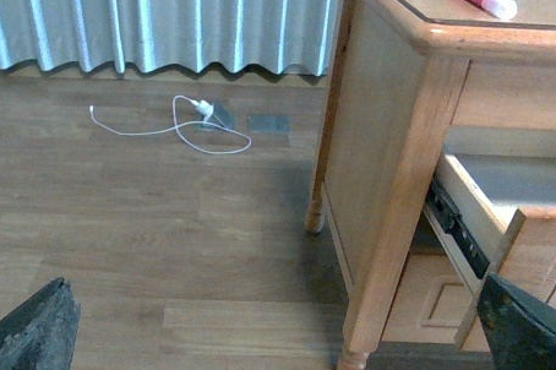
**Question:** The gripper should point straight at the pink marker seen at (497, 4). How far must it move in each in-plane direction?
**Answer:** right: 8.9 inches / up: 0.2 inches

**Question:** Report fingertip-to-drawer seen at (535, 224) range.
**Answer:** 12.5 inches

**Question:** What is the depth gap between the gripper fingertips and the pink marker seen at (497, 4), along the approach direction only?
**Answer:** 14.4 inches

